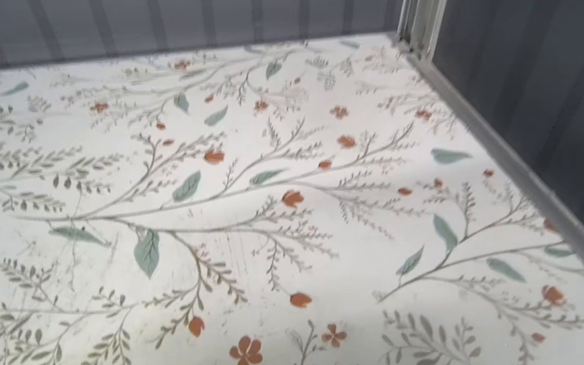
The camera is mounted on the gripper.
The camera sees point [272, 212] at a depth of 0.256 metres.
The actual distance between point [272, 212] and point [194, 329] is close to 0.086 metres.
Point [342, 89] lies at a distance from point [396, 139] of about 0.082 metres.
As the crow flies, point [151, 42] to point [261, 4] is 0.133 metres.
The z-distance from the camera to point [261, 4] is 0.446 metres.
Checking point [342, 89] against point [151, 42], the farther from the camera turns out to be point [151, 42].
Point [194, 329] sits 0.201 metres from the camera.
